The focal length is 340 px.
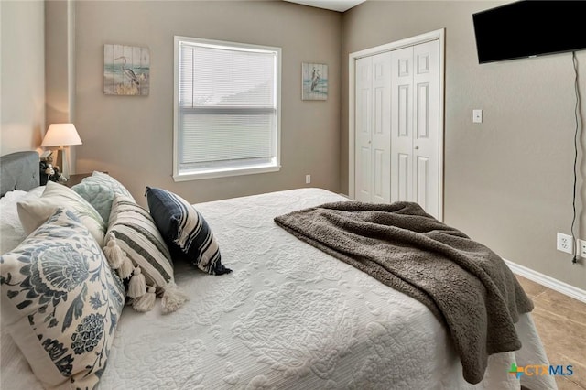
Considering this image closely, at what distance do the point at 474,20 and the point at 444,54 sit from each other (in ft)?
1.64

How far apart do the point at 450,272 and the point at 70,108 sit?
3.40m

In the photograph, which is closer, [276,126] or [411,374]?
[411,374]

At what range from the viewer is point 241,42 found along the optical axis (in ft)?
13.3

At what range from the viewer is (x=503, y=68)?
2877 mm

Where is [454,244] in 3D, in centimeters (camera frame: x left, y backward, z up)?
(-73, -155, -22)

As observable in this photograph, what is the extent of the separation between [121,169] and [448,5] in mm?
3640

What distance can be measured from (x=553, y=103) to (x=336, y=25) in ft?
10.0

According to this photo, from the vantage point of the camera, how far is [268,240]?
5.81 feet

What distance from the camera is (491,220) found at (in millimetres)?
3109

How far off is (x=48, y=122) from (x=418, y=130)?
361 centimetres

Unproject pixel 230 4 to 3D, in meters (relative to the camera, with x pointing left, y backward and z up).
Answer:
(0.72, -3.93, 2.18)

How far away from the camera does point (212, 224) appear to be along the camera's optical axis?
200cm

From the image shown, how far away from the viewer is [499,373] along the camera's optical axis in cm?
131

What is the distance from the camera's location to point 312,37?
15.0 ft

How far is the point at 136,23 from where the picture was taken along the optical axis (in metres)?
3.49

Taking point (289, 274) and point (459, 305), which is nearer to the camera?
point (459, 305)

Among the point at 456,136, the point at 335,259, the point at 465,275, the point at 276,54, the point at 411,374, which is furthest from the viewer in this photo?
the point at 276,54

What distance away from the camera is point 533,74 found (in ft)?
8.78

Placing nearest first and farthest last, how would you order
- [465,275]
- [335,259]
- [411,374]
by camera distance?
[411,374]
[465,275]
[335,259]

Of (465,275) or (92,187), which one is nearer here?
(465,275)

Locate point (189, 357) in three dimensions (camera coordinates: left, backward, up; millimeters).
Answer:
(274, -908, -428)

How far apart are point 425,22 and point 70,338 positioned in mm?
3948
